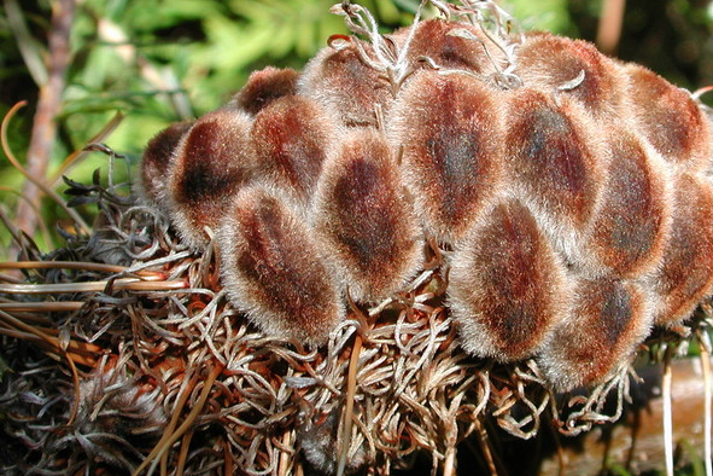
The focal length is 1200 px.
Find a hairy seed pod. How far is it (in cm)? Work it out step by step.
Location: (369, 218)
Edges: (352, 132), (385, 296)
Size in the image = √((385 − 352)² + (296 − 132)²) = 167 px
True size ≈ 2.7 cm
Depth = focal length × true size / size in the image = 1200 × 2.7 / 167 = 19.4 cm
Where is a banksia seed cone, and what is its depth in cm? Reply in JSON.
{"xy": [468, 190], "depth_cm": 18.9}
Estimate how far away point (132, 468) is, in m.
0.207
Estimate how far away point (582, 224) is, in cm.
19.0
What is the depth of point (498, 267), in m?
0.189
